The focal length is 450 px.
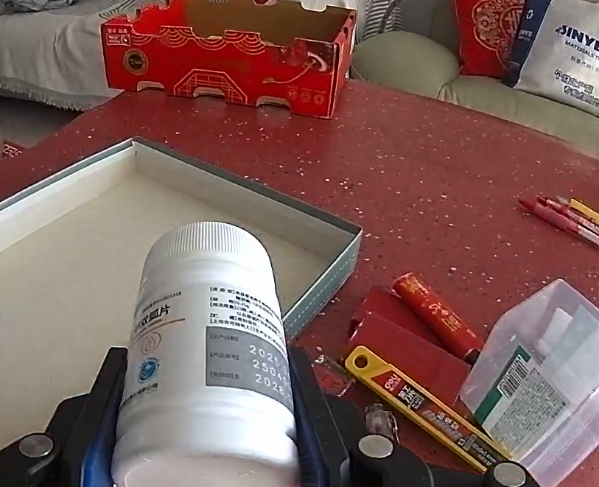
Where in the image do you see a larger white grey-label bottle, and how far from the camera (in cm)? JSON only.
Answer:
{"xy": [207, 365], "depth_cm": 8.6}

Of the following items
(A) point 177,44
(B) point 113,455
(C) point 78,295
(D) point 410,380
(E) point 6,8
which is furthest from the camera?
(E) point 6,8

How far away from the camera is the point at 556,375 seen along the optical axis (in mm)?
170

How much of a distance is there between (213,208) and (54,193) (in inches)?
4.75

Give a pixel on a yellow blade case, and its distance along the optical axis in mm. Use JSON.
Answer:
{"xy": [424, 401], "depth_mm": 210}

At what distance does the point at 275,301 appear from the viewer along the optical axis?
0.116 m

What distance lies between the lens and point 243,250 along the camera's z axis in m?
0.119

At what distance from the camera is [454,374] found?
0.743 feet

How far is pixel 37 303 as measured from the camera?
0.241 metres

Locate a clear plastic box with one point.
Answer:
[557, 373]

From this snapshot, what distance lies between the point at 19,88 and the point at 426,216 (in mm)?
1634

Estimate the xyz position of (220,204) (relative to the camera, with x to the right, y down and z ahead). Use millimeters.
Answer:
(-58, -29, 332)

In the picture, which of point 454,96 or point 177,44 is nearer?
point 177,44

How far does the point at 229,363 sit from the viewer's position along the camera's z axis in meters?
0.087

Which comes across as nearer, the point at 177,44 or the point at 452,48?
the point at 177,44

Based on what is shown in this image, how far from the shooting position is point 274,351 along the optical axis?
3.86 inches

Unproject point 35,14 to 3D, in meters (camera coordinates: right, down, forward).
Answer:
(-0.979, -0.911, 1.382)

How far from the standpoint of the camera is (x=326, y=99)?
488mm

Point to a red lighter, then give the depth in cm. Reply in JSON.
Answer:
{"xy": [435, 314], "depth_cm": 25.5}

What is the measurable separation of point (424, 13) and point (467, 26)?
0.377 m

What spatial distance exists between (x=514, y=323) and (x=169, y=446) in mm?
172
